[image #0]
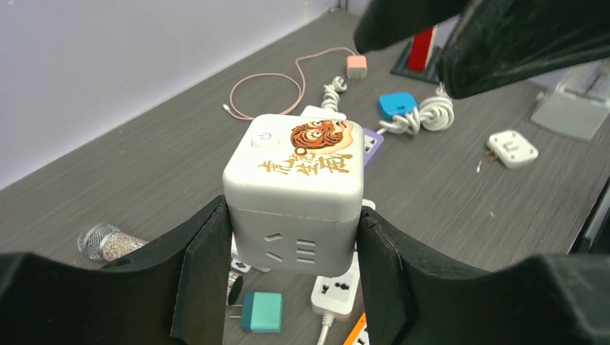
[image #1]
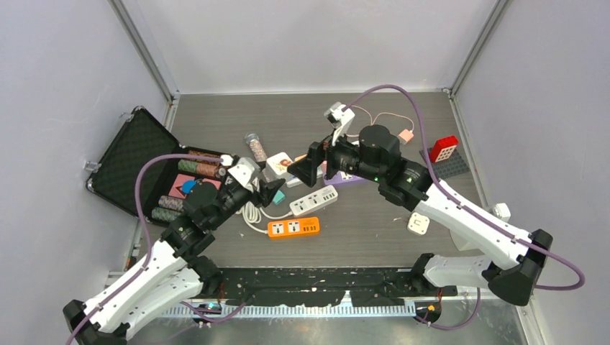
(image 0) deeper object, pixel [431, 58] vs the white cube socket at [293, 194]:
pixel [431, 58]
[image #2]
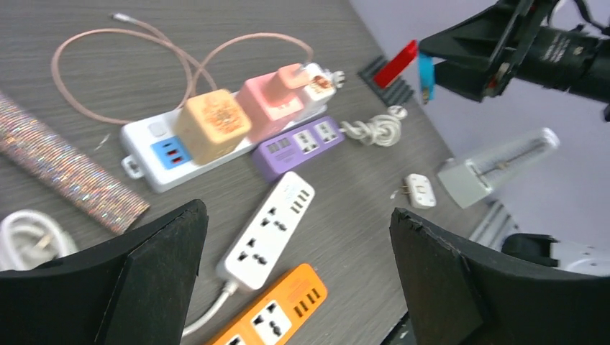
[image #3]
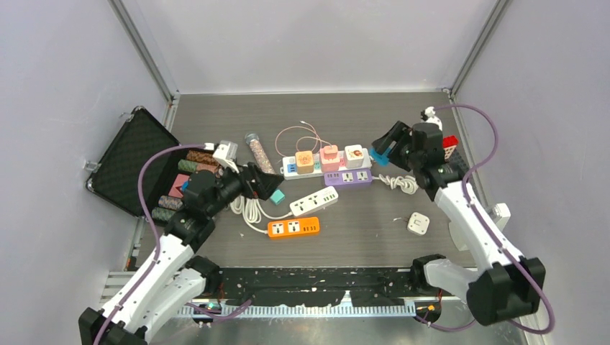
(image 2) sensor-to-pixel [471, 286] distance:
7.7 centimetres
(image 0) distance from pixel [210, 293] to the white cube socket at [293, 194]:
4.2 centimetres
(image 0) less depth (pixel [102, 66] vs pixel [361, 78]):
pixel [102, 66]
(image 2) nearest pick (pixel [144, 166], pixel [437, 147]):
pixel [144, 166]
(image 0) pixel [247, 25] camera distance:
72.3 centimetres
